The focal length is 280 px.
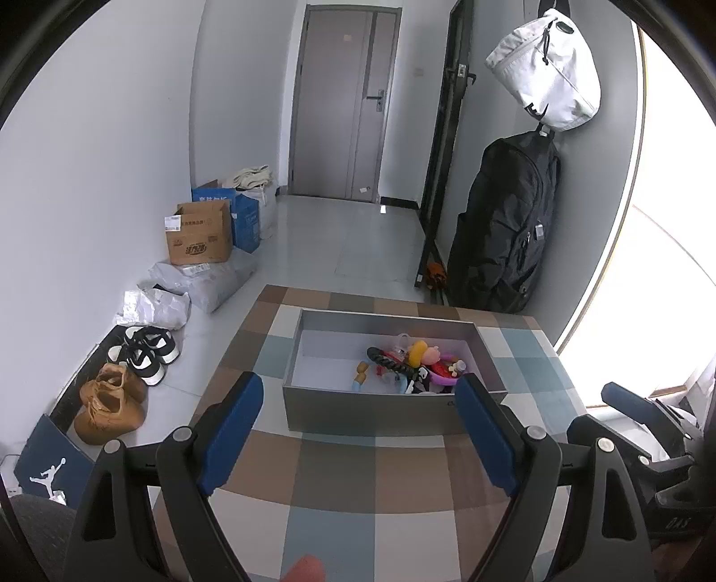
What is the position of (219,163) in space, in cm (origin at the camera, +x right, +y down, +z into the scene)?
(-77.8, -80.1, 126.5)

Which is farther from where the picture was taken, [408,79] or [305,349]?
[408,79]

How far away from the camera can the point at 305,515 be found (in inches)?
6.11

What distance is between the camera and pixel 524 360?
12.40 inches

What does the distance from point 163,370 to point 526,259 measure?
996 millimetres

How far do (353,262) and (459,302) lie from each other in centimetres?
83.9

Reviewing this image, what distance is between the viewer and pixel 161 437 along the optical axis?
0.53 meters

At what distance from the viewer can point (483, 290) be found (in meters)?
0.56

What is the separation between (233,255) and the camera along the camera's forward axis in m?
1.09

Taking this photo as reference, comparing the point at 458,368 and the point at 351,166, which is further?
the point at 351,166

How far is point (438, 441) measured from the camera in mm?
219

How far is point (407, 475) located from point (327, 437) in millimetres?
74

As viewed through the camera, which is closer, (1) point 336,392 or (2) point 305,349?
(1) point 336,392

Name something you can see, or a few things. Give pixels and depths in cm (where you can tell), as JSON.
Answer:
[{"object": "black backpack", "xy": [501, 233], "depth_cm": 48.4}, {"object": "grey open box", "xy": [372, 414], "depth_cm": 19.9}, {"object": "checkered table", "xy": [372, 484], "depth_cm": 18.3}, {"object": "closed door", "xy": [345, 103], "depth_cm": 190.6}, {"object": "white bag", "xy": [551, 72]}]

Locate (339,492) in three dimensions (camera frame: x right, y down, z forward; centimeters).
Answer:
(-1.3, 14.2, 17.5)

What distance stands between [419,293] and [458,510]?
1.10 m

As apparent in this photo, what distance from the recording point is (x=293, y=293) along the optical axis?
0.39m

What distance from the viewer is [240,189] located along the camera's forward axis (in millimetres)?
1254
